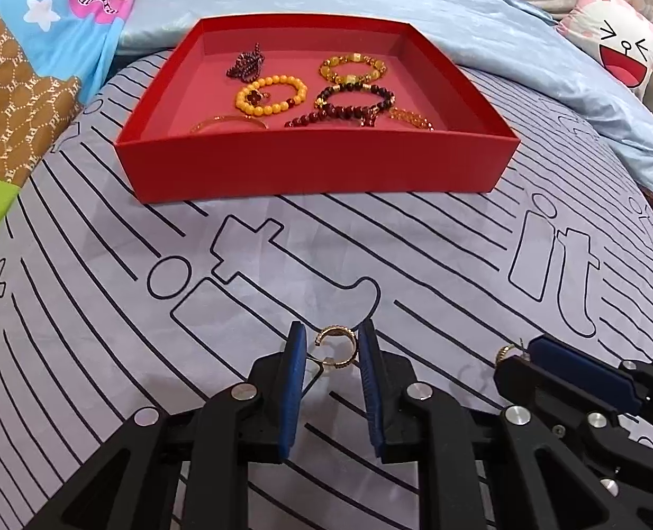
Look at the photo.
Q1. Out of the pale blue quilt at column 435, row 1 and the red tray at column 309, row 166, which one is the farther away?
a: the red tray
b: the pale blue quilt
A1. b: the pale blue quilt

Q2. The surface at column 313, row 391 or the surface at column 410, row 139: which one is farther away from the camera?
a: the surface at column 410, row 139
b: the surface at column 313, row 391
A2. a: the surface at column 410, row 139

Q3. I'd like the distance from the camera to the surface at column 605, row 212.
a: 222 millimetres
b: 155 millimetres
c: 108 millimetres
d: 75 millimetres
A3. a: 222 millimetres

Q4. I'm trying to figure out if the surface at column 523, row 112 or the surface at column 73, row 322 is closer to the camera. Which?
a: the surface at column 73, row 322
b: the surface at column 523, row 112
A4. a: the surface at column 73, row 322

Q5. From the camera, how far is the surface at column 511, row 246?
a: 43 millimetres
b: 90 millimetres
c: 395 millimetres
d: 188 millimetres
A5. d: 188 millimetres

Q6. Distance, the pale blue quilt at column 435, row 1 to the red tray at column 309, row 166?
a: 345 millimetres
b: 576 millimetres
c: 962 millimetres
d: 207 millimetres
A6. b: 576 millimetres

